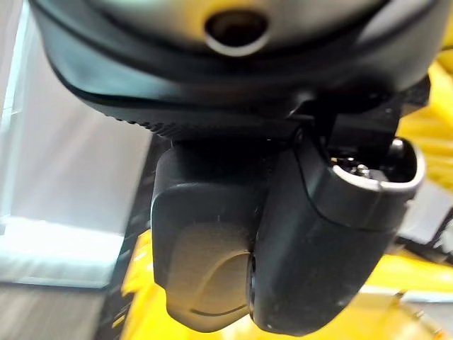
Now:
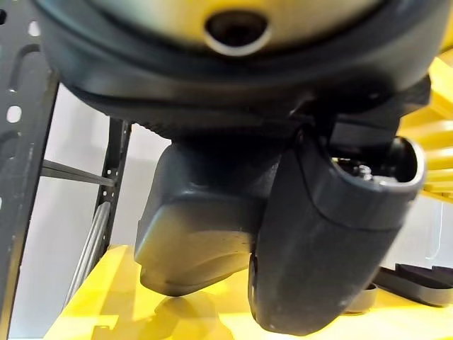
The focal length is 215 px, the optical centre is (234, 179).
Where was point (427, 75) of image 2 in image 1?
on the gripper
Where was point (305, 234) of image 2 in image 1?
on the gripper
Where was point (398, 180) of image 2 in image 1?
on the gripper
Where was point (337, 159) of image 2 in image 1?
on the gripper
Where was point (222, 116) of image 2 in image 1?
on the gripper
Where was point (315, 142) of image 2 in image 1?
on the gripper
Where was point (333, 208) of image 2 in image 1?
on the gripper
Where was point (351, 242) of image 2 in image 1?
on the gripper
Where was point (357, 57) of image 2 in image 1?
on the gripper
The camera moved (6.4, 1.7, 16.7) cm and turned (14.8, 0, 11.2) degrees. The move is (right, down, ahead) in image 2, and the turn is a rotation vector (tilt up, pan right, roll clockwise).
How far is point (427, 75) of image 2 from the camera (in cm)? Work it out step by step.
Match in image 1: it moves with the camera, so can't triangulate
Depth by eye: about 5.6 cm
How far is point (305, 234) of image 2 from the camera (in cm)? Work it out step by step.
Match in image 1: it moves with the camera, so can't triangulate
Depth by eye: about 6.3 cm
